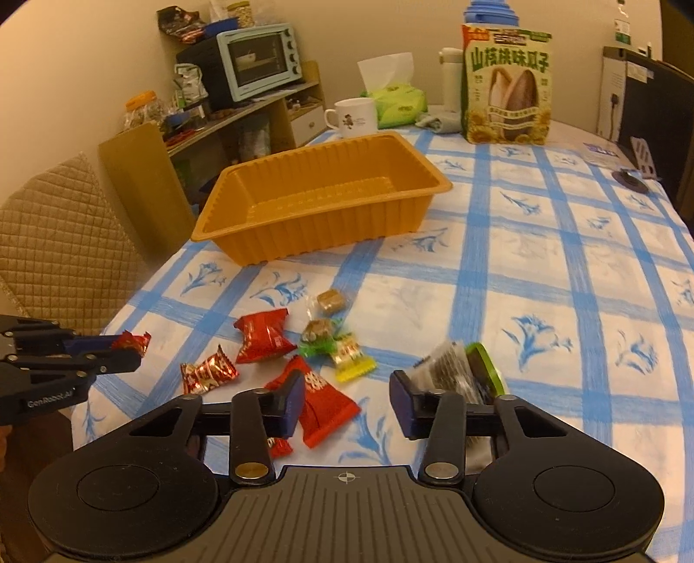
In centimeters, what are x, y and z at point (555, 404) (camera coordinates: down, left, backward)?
(7.8, -15.5, -19.5)

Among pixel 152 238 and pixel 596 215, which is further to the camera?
pixel 152 238

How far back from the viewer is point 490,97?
18.65 inches

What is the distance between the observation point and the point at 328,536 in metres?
0.041

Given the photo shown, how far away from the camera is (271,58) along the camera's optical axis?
1.063m

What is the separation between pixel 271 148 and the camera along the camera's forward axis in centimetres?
124.7

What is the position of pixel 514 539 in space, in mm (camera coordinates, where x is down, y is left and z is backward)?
(38, -27, -36)

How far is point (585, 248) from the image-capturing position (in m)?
0.306

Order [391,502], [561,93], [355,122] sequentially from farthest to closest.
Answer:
1. [561,93]
2. [355,122]
3. [391,502]

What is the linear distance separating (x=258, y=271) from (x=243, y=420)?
0.968 ft

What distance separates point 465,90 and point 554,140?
0.261 meters

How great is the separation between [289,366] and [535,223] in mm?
333

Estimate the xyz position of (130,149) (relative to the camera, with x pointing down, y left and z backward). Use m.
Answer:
(-0.451, 0.646, -0.737)

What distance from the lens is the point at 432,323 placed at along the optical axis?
0.879 feet

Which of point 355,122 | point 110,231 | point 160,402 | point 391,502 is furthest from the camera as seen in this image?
point 110,231

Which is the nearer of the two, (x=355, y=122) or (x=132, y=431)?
(x=132, y=431)

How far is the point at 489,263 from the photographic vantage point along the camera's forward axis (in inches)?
12.16

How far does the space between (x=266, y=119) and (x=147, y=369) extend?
119.2 centimetres

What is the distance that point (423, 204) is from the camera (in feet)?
1.070

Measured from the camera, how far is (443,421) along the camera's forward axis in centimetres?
7.6

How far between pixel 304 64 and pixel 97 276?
122.8cm

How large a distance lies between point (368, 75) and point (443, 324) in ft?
2.091

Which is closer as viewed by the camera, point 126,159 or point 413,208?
point 413,208
